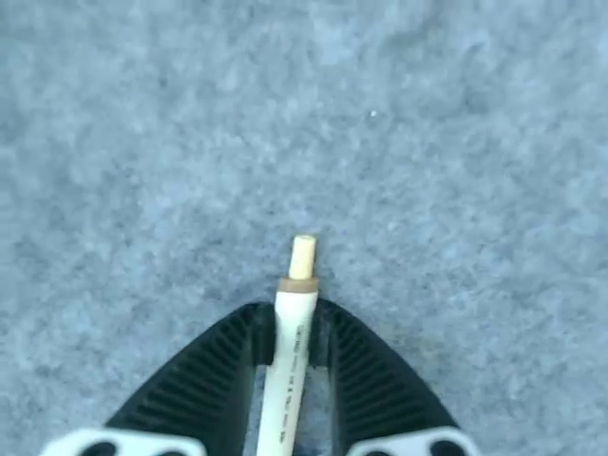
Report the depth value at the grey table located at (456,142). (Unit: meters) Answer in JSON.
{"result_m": 0.098}
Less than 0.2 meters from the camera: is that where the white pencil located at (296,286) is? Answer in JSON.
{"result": true}
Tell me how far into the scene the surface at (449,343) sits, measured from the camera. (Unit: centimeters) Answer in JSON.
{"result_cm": 11.8}
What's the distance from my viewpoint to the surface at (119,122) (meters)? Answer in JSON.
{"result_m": 0.100}
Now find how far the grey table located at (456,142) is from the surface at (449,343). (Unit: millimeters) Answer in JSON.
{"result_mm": 55}
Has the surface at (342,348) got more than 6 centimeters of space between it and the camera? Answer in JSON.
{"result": true}
